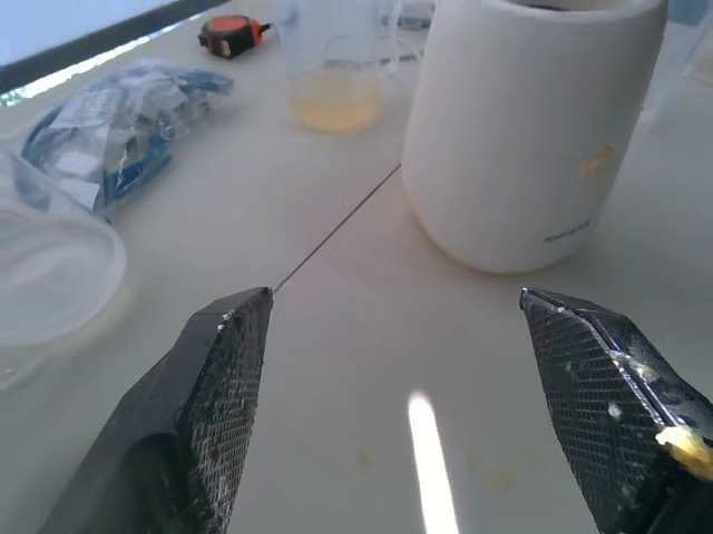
**Which is further into the scene, the point at (352, 240) or the point at (259, 350)?**
point at (352, 240)

**What distance is there between the point at (481, 87) and the point at (46, 285)? Measure in mm. Leave out the unit.**
294

**Give the depth of the point at (507, 42) relative to the camera. Measure in mm. Leave out the unit.**
194

**Let me know whether the point at (596, 505) is farther from the camera than 100 millimetres.**
No

**Distance from camera: which is greater, the point at (481, 87) or the point at (46, 285)?**
point at (46, 285)

